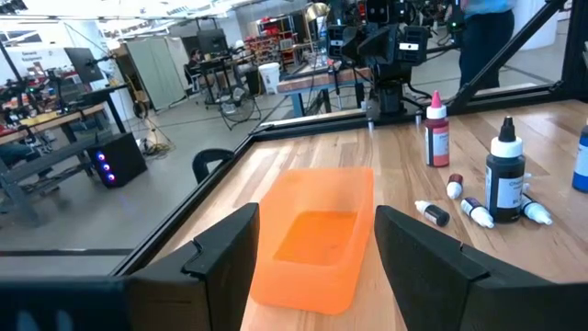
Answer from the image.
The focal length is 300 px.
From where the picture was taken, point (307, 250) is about 366 mm away.
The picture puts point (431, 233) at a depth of 82 mm.
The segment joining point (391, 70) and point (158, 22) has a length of 5142 mm.
